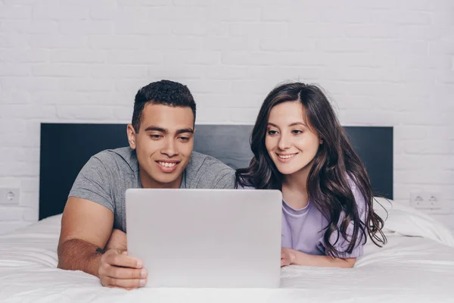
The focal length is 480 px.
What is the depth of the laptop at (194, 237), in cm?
99.0
